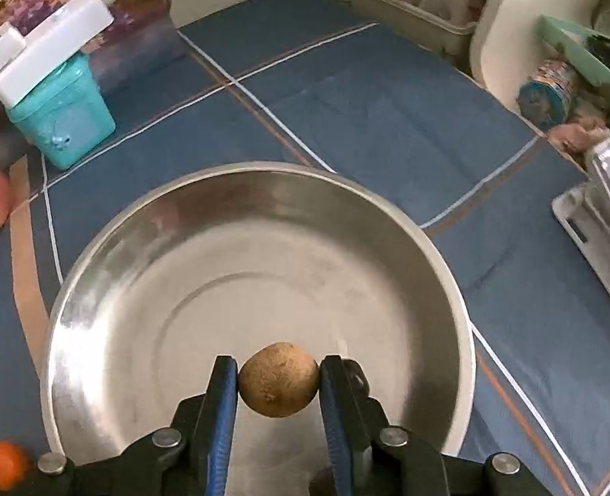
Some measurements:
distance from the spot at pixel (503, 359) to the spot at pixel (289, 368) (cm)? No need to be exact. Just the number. 15
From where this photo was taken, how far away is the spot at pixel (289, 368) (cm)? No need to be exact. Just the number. 11
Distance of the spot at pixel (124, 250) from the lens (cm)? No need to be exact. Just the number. 22
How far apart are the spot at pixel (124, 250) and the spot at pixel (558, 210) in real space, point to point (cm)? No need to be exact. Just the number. 31
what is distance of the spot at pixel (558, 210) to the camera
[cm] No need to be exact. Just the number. 24
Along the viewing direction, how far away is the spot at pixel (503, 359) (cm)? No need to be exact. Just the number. 19
